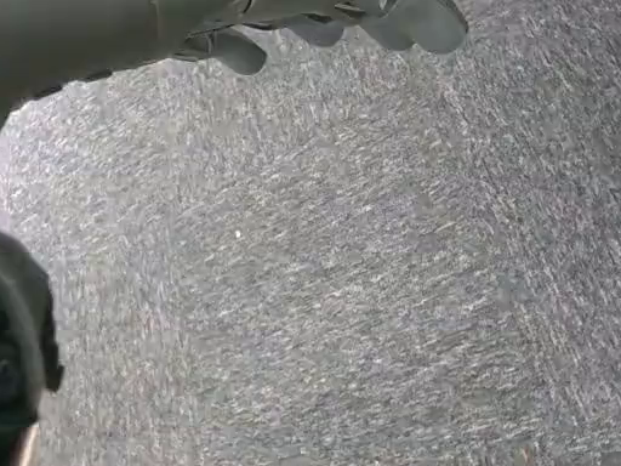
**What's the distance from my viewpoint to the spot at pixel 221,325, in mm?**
734 mm

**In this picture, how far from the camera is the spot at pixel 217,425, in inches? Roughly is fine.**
27 in

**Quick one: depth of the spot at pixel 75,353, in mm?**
879 mm

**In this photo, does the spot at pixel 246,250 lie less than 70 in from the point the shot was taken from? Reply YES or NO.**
YES

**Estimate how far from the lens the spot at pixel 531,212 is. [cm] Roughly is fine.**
55 cm

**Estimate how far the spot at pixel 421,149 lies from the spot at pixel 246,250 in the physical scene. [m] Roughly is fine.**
0.28 m

